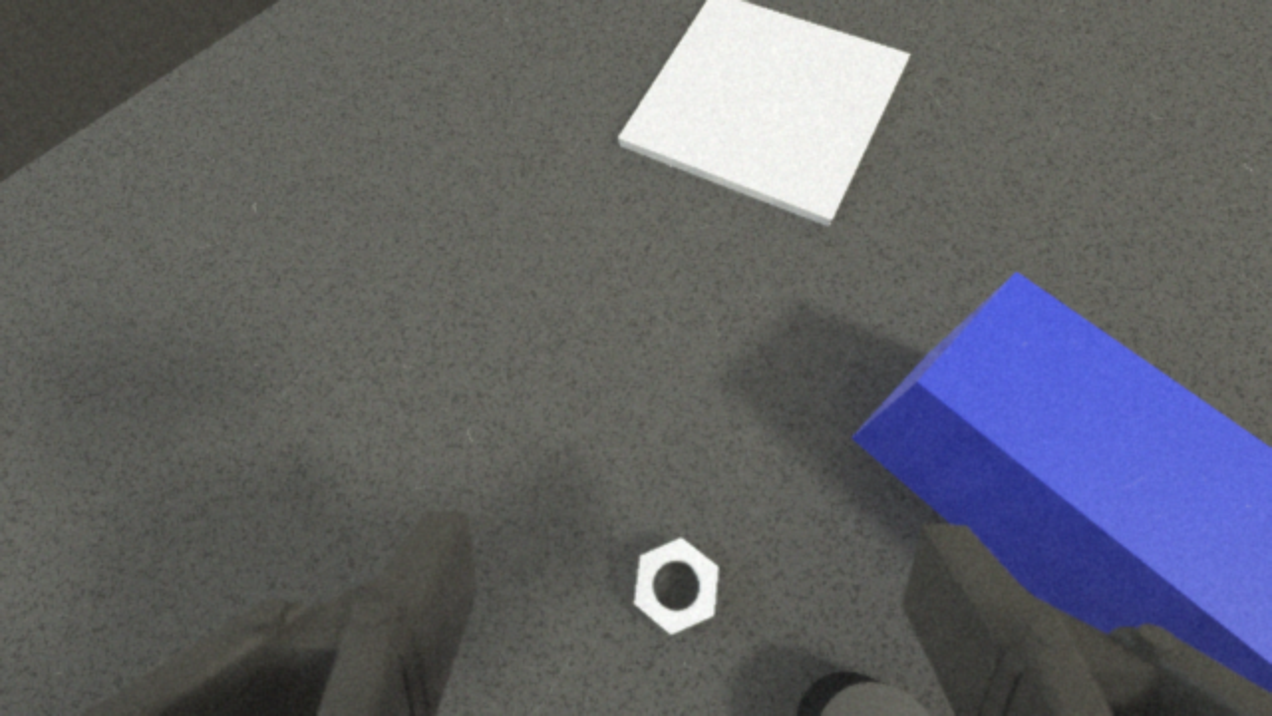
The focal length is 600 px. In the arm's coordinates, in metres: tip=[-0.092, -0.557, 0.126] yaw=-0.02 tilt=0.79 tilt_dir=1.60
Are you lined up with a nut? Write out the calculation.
Nut: at (706, 585)
Spot straight below the gripper: (680, 576)
Offset right in the image ≈ 0.008 m
Offset up in the image ≈ -0.003 m
Image right, in the arm's axes = (cos(yaw), sin(yaw)) = (cos(-0.02), sin(-0.02)) = (1.000, -0.020)
Image up, in the arm's axes = (-sin(yaw), cos(yaw)) = (0.020, 1.000)
Move = offset right × image right + offset up × image up = 0.008 × (1.000, -0.020) + (-0.003) × (0.020, 1.000) = (0.008, -0.003) m
Goal = tip + move = (-0.092, -0.557) + (0.008, -0.003) = (-0.084, -0.560) m
Distance to move = √(0.008² + (-0.003)²) = 0.009 m
Lined up (within 0.02 m)? 0.009 < 0.02, so yes
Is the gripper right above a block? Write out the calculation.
Block: at (1090, 476)
Spot straight below the gripper: (680, 576)
Offset right in the image ≈ 0.104 m
Offset up in the image ≈ 0.026 m
Image right, in the arm's axes = (cos(yaw), sin(yaw)) = (cos(-0.02), sin(-0.02)) = (1.000, -0.020)
Image up, in the arm's axes = (-sin(yaw), cos(yaw)) = (0.020, 1.000)
Move = offset right × image right + offset up × image up = 0.104 × (1.000, -0.020) + 0.026 × (0.020, 1.000) = (0.105, 0.024) m
Goal = tip + move = (-0.092, -0.557) + (0.105, 0.024) = (0.013, -0.533) m
Distance to move = √(0.105² + 0.024²) = 0.108 m
Lined up (within 0.02 m)? 0.108 ≥ 0.02, so no
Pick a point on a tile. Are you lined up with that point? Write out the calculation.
Tile: at (766, 106)
Spot straight below the gripper: (680, 576)
Offset right in the image ≈ 0.040 m
Offset up in the image ≈ 0.208 m
Image right, in the arm's axes = (cos(yaw), sin(yaw)) = (cos(-0.02), sin(-0.02)) = (1.000, -0.020)
Image up, in the arm's axes = (-sin(yaw), cos(yaw)) = (0.020, 1.000)
Move = offset right × image right + offset up × image up = 0.040 × (1.000, -0.020) + 0.208 × (0.020, 1.000) = (0.044, 0.207) m
Goal = tip + move = (-0.092, -0.557) + (0.044, 0.207) = (-0.048, -0.350) m
Distance to move = √(0.044² + 0.207²) = 0.212 m
Lined up (within 0.02 m)? 0.212 ≥ 0.02, so no
